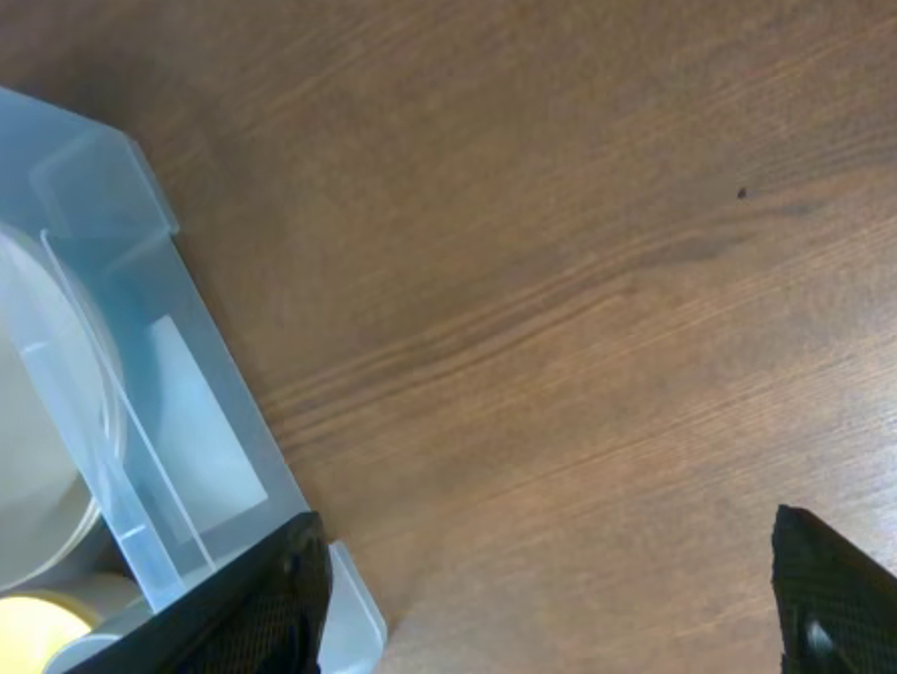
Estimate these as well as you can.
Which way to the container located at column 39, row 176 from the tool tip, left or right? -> Left.
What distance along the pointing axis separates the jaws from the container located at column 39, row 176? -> 0.223 m.
